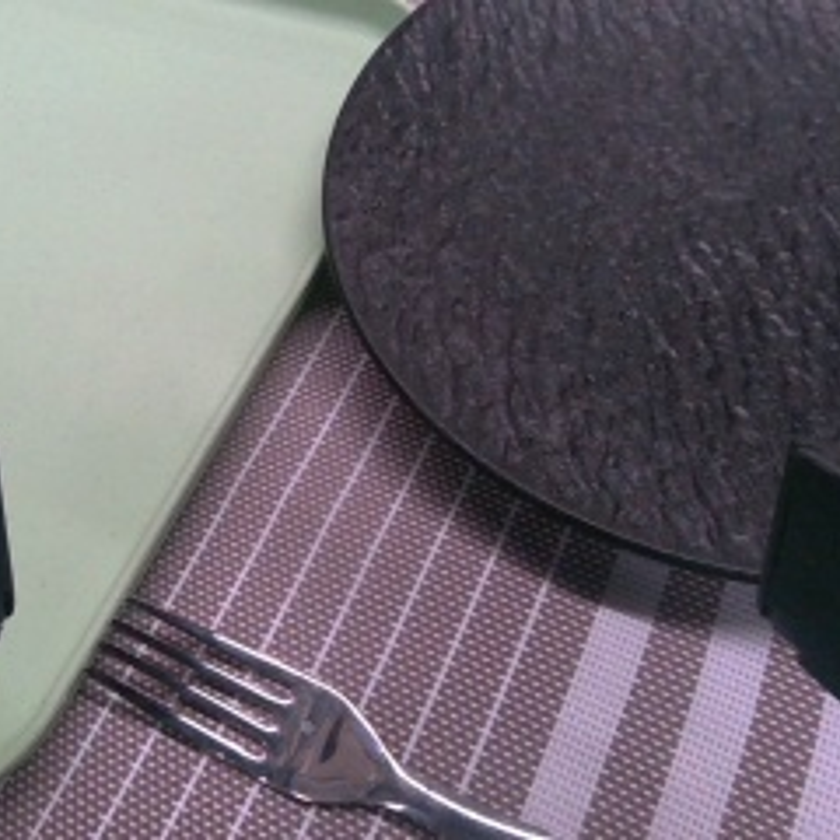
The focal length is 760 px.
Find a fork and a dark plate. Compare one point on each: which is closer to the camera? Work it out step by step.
Fork: at (288, 729), depth ≈ 16.5 cm
Dark plate: at (691, 208), depth ≈ 20.1 cm
Comparison: 16.5 < 20.1
Closer to the camera: fork
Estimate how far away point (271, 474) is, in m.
0.193
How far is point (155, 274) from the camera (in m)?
0.225
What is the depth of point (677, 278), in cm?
19.2
